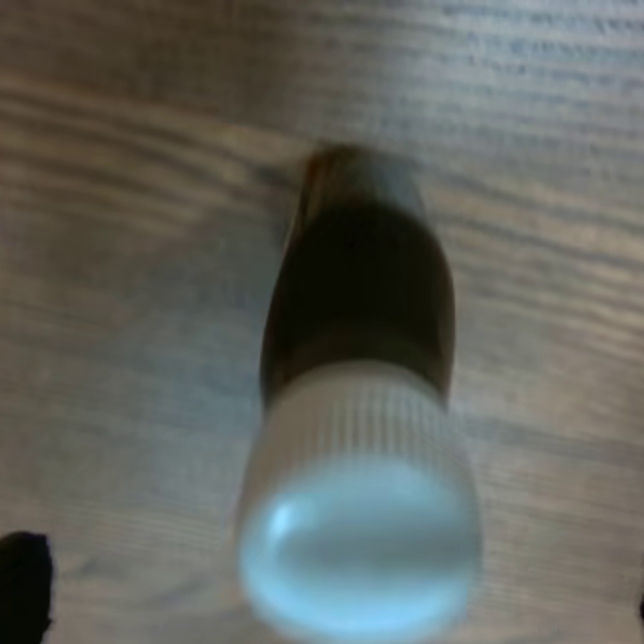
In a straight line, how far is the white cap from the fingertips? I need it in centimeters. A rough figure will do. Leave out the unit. 3
